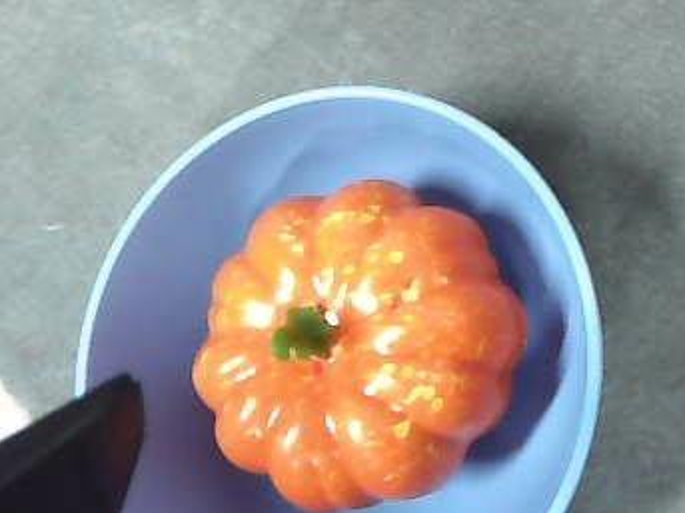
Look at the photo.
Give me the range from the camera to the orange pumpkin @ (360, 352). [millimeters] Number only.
208
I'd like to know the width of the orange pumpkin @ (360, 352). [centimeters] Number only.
7.7
